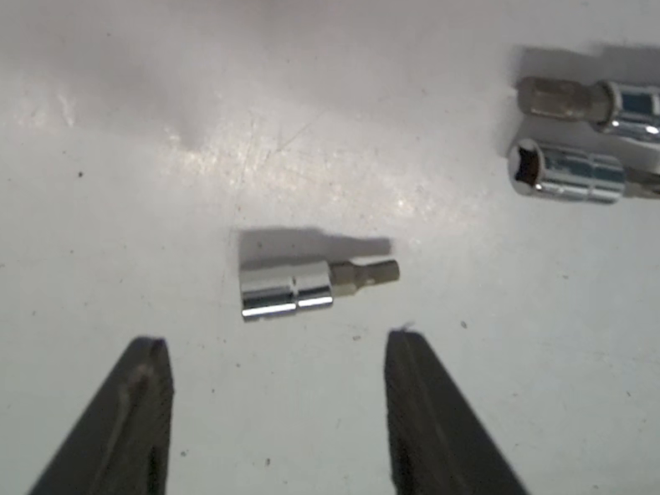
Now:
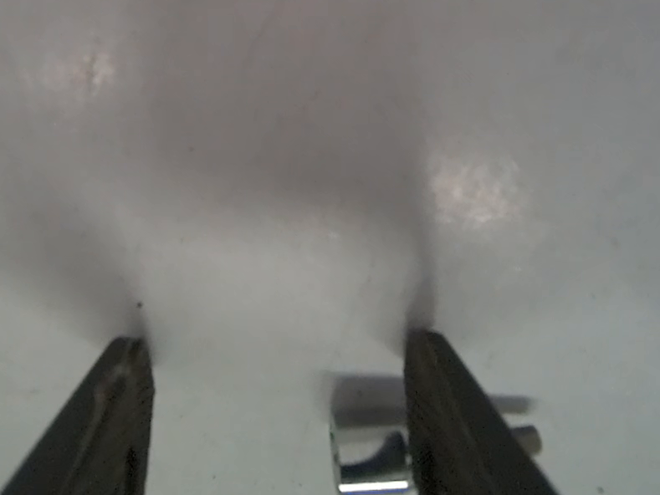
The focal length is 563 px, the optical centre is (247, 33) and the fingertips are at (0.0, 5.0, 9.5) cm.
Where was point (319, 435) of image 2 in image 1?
[232, 289]
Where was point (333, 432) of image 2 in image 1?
[241, 282]
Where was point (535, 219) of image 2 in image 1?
[364, 76]
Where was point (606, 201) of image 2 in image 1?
[409, 57]
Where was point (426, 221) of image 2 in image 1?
[286, 85]
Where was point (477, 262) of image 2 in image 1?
[329, 116]
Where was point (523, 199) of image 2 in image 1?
[351, 60]
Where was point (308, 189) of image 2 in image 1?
[197, 63]
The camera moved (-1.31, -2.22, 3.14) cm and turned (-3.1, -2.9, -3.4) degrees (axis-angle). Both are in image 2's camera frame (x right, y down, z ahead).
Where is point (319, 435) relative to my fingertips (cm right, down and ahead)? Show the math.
In image 1: (232, 289)
Lens distortion: small
With the camera's turn undone = (232, 289) rotated by (3.1, 2.9, 3.4) degrees = (247, 252)
Shift in y = 252 − 435 = -183 px
Pixels from centre = 252 − 33 = 219 px
Depth = (focal length × move down − pixels from centre × move ahead) ÷ shift = (563 × (-2.22) − 219 × 3.14) ÷ (-183) = (-1249.86 − 687.66) ÷ (-183) = -1937.52 ÷ (-183) = 10.6 cm
Right of the camera ≈ 1.3 cm
Down from the camera ≈ 7.1 cm
From the fingertips = (right, down, depth) − fingertips = (1.3, 7.1, 10.6) − (0.0, 5.0, 9.5) = (1.3, 2.1, 1.1) cm
Between the fingers? no
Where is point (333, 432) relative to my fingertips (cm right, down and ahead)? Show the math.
In image 1: (241, 282)
Lens distortion: small
With the camera's turn undone = (241, 282) rotated by (3.1, 2.9, 3.4) degrees = (256, 246)
Shift in y = 246 − 432 = -186 px
Pixels from centre = 246 − 33 = 213 px
Depth = (focal length × move down − pixels from centre × move ahead) ÷ shift = (563 × (-2.22) − 213 × 3.14) ÷ (-186) = (-1249.86 − 668.82) ÷ (-186) = -1918.68 ÷ (-186) = 10.3 cm
Right of the camera ≈ 1.6 cm
Down from the camera ≈ 6.9 cm
From the fingertips = (right, down, depth) − fingertips = (1.6, 6.9, 10.3) − (0.0, 5.0, 9.5) = (1.6, 1.9, 0.8) cm
Between the fingers? no
